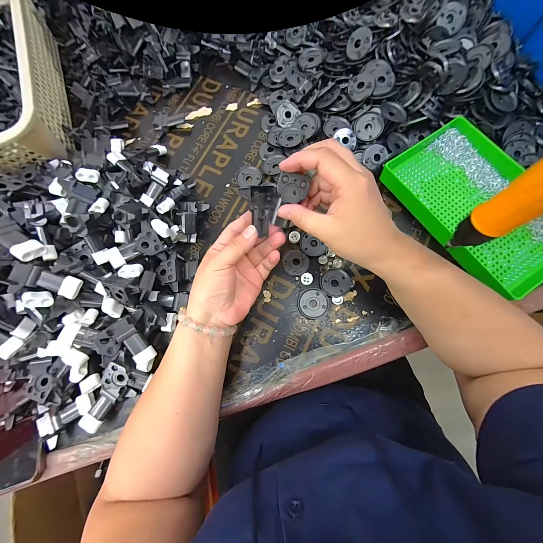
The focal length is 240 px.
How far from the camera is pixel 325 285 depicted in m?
0.352

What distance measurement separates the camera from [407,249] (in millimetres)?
231

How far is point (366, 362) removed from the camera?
319 mm

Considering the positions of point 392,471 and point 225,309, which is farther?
point 225,309

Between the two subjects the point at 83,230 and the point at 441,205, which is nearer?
the point at 83,230

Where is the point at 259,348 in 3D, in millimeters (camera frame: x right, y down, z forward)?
(-17, 110, 342)

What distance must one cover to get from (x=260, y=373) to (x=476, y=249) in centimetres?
35.2

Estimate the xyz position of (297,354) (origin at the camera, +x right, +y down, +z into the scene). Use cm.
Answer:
(3.6, 11.6, 33.6)

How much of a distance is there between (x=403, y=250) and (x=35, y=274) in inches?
15.94

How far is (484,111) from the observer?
1.211 ft

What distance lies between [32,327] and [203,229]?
0.837 ft

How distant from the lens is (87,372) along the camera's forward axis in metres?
0.322

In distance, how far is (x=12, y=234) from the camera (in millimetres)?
264

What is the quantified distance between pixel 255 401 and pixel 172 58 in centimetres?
59.7

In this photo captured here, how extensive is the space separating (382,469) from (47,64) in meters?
0.730

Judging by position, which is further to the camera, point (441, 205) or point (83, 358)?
point (441, 205)

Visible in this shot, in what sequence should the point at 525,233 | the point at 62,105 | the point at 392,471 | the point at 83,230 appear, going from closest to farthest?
the point at 392,471
the point at 83,230
the point at 525,233
the point at 62,105

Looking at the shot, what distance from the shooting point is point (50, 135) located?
361mm

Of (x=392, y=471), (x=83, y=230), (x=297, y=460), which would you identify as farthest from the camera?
(x=83, y=230)

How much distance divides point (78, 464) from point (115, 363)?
145mm

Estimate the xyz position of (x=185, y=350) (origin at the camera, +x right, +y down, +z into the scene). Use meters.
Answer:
(-0.094, 0.087, 0.263)

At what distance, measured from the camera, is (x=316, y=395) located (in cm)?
36.5

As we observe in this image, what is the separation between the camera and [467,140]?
1.220 ft
